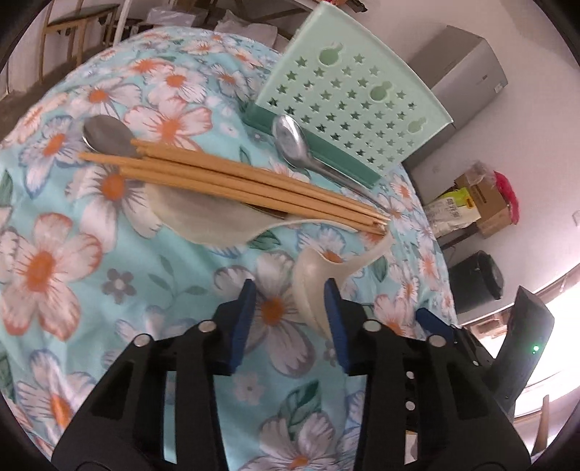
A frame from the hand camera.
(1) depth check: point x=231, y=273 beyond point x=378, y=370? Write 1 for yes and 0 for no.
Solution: 1
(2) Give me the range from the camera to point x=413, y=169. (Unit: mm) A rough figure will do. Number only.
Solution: 2099
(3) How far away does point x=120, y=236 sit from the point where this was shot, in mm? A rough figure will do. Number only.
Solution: 87
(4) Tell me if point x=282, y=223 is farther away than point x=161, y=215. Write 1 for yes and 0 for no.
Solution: 1
